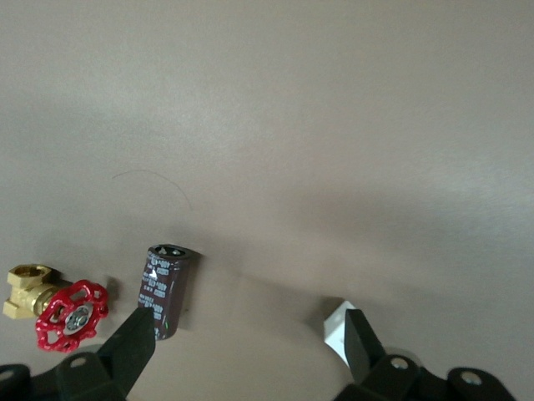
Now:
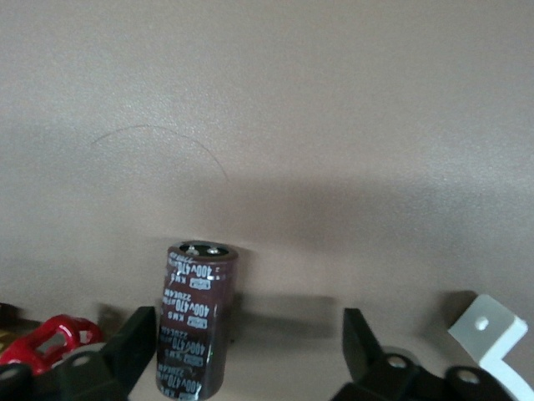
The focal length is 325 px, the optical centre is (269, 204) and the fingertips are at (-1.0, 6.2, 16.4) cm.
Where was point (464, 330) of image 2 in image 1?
[329, 321]
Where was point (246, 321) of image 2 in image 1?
[196, 298]
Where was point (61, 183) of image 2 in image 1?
[91, 200]
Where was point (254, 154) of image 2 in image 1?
[209, 196]
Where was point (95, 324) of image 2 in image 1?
[104, 288]
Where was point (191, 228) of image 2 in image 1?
[166, 236]
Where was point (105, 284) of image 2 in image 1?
[113, 264]
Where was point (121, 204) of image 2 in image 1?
[126, 216]
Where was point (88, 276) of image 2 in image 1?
[103, 258]
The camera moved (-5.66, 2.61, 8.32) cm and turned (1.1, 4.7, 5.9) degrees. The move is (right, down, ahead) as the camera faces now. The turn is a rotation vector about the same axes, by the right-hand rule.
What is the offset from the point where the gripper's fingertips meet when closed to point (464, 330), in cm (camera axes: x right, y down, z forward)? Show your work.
Match in image 1: (329, 321)
Lens distortion: small
With the camera's turn undone = (329, 321) rotated by (-1.1, -4.7, -5.9) degrees = (314, 321)
Disparity in x = 314 - 464 = -150 px
Pixels from centre = 314 - 269 = 45 px
Depth = (focal length * move right - pixels from centre * move ahead) / disparity = (325 * (-5.66) - 45 * 8.32) / (-150) = (-1839.5 - 374.4) / (-150) = -2213.9 / (-150) = 14.8 cm
Right of the camera = (x - centre x) * depth / focal length = (464 - 269) * 14.8 / 325 = 8.9 cm
Down from the camera = (y - centre y) * depth / focal length = (330 - 204) * 14.8 / 325 = 5.7 cm
From the fingertips = (right, down, depth) - fingertips = (8.9, 5.7, 14.8) - (-1.0, 6.2, 16.4) = (9.9, -0.5, -1.6) cm
Is that point where the fingertips would close? no
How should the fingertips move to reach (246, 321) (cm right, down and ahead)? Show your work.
Match in image 1: (196, 298)
Lens distortion: small
With the camera's turn undone = (196, 298) rotated by (-1.1, -4.7, -5.9) degrees = (178, 315)
Disparity in x = 178 - 246 = -68 px
Pixels from centre = 178 - 269 = -91 px
Depth = (focal length * move right - pixels from centre * move ahead) / disparity = (325 * (-5.66) - (-91) * 8.32) / (-68) = (-1839.5 - (-757.12)) / (-68) = -1082.38 / (-68) = 15.9 cm
Right of the camera = (x - centre x) * depth / focal length = (246 - 269) * 15.9 / 325 = -1.1 cm
Down from the camera = (y - centre y) * depth / focal length = (321 - 204) * 15.9 / 325 = 5.7 cm
From the fingertips = (right, down, depth) - fingertips = (-1.1, 5.7, 15.9) - (-1.0, 6.2, 16.4) = (-0.1, -0.5, -0.5) cm
Is that point where the fingertips would close? yes
